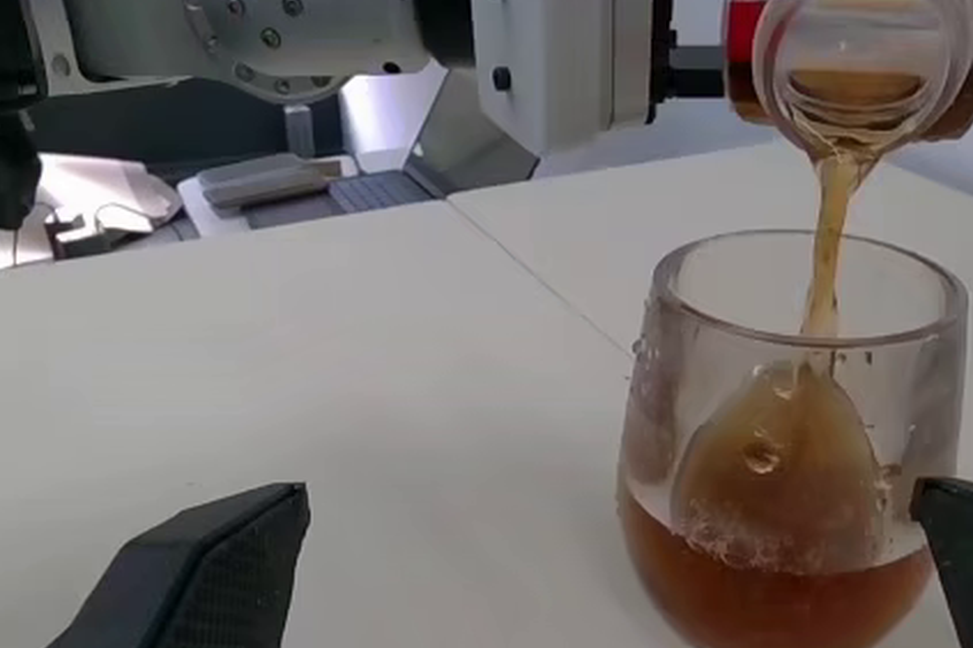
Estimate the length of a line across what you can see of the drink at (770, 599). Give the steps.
Actual size ≈ 5.4 cm
Edge pixels: (637, 576), (898, 623)
Size in pixels = √((898 − 637)² + (623 − 576)²) = 265 px
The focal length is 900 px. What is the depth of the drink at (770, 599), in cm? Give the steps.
Distance from the camera = focal length × actual size ÷ size in pixels = 900 × 5.4 ÷ 265 = 18.3 cm
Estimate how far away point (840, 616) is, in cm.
17.6
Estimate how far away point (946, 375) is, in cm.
16.9
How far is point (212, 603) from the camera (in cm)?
7.5
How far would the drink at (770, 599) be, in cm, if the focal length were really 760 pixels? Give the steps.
Distance from the camera = focal length × actual size ÷ size in pixels = 760 × 5.4 ÷ 265 = 15.5 cm
